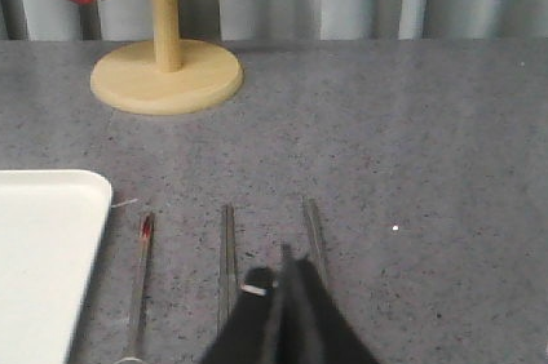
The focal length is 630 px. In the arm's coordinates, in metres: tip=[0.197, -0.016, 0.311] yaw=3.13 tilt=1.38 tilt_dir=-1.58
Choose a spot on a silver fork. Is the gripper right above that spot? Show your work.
Silver fork: at (136, 324)
Where the gripper would land: below the image
Gap right in the image ≈ -0.093 m
Gap up in the image ≈ 0.178 m
Image right, in the arm's axes = (cos(yaw), sin(yaw)) = (cos(3.13), sin(3.13)) = (-1.000, 0.012)
Image up, in the arm's axes = (-sin(yaw), cos(yaw)) = (-0.012, -1.000)
Move = gap right · image right + gap up · image up = -0.093 · (-1.000, 0.012) + 0.178 · (-0.012, -1.000) = (0.091, -0.179) m
Goal = tip + move = (0.197, -0.016) + (0.091, -0.179) = (0.288, -0.195) m
Length of the move = √(0.091² + (-0.179)²) = 0.201 m
Lined up (within 0.02 m)? 0.201 ≥ 0.02, so no
